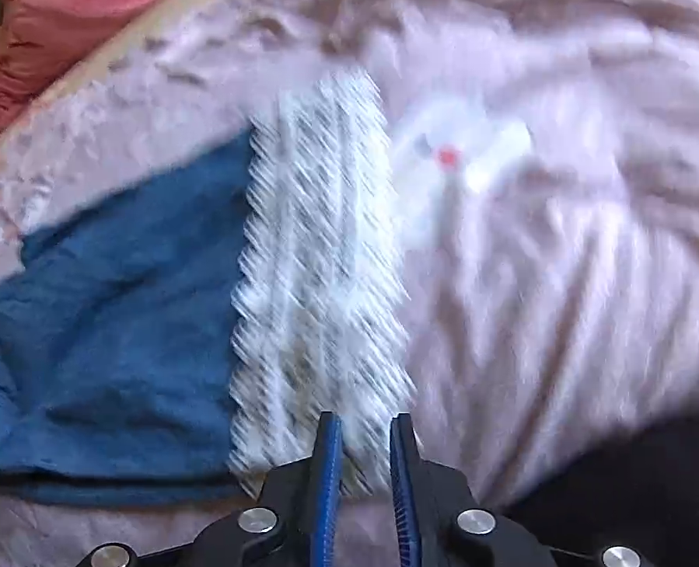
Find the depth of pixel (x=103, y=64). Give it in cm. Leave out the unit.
92.4
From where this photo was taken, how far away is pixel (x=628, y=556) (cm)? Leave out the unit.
5.8
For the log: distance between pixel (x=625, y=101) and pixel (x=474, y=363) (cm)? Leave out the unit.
16.7
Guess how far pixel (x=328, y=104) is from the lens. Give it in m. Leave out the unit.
0.254
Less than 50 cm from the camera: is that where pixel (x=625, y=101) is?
Yes.
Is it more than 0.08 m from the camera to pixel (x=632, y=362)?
Yes.
